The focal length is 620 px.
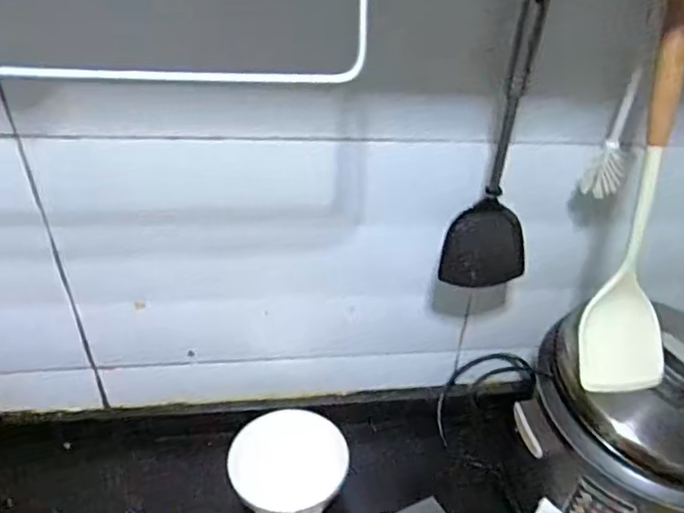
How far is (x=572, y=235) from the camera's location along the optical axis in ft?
2.322

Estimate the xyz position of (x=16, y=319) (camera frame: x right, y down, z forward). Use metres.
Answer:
(-0.357, 0.072, 0.720)

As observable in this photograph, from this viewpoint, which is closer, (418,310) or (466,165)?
(466,165)

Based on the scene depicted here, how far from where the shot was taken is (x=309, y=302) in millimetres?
744

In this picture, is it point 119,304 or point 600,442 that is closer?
point 600,442

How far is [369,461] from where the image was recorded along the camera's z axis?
821 millimetres

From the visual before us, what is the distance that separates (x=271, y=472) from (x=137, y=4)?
19.81 inches

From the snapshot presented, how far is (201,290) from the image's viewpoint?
0.728m

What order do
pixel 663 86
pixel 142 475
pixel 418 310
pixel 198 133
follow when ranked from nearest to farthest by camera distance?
pixel 663 86
pixel 198 133
pixel 418 310
pixel 142 475

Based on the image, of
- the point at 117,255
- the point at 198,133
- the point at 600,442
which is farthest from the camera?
the point at 117,255

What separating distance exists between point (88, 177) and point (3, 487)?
0.425 meters

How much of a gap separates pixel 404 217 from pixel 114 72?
309mm

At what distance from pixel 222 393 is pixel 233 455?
0.101 m

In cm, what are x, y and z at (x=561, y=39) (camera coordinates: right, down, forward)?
(22.4, -21.9, 62.2)

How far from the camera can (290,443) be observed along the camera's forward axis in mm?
751

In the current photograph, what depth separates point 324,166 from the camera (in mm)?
628

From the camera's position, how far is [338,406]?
86.4cm

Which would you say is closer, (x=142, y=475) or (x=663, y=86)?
(x=663, y=86)

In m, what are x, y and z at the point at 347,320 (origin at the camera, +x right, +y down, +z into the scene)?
(0.008, 0.080, 0.762)

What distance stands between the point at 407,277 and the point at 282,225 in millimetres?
162

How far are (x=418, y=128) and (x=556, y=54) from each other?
0.565ft

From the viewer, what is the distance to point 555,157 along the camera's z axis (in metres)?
0.681

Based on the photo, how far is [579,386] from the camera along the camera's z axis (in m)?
0.576
